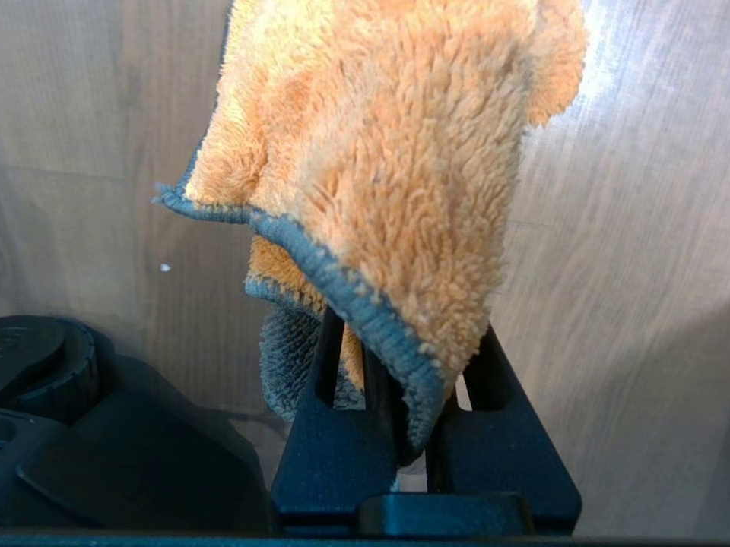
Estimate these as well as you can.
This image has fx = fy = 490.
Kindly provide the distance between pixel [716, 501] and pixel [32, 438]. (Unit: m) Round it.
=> Around 0.67 m.
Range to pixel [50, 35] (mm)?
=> Around 388 mm.
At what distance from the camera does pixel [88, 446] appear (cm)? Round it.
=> Around 34 cm.
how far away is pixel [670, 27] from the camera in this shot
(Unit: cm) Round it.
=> Around 36 cm.
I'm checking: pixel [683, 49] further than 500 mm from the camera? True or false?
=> False.
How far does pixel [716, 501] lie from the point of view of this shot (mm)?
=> Around 545 mm.
